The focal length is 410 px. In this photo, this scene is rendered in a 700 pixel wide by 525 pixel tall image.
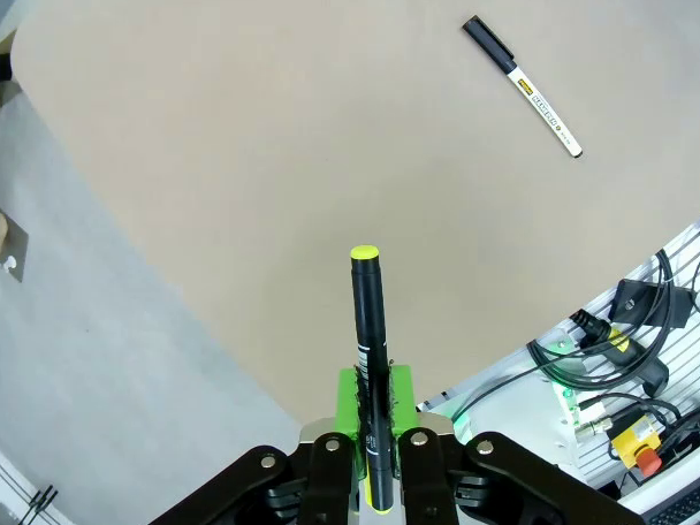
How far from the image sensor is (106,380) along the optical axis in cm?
165.9

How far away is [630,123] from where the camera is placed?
0.945 feet

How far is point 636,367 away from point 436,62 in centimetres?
49.9

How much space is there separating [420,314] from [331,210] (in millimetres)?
125

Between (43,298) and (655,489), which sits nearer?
(655,489)

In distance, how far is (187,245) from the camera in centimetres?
37.2

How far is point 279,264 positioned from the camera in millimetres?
369

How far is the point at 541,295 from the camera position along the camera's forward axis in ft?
1.159

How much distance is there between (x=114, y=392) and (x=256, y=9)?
191.1 cm

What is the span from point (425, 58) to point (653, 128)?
212 millimetres

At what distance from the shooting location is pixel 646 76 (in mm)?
270

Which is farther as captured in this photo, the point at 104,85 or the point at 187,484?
the point at 187,484

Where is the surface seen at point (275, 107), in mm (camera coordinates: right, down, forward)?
(-60, -126, 319)

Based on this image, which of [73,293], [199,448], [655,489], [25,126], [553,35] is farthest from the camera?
[199,448]

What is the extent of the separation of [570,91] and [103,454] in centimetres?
253.7

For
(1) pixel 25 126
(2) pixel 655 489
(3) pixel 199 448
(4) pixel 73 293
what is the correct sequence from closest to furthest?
(2) pixel 655 489, (1) pixel 25 126, (4) pixel 73 293, (3) pixel 199 448

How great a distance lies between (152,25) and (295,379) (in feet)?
1.214

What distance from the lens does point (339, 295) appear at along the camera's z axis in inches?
14.72

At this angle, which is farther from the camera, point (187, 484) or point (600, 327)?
point (187, 484)

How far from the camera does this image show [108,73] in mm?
316

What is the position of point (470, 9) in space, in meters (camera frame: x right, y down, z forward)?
(0.093, -0.198, 0.274)

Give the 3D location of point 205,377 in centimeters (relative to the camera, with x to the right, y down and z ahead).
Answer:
(-59.5, 46.5, 159.0)

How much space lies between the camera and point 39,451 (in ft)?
6.604
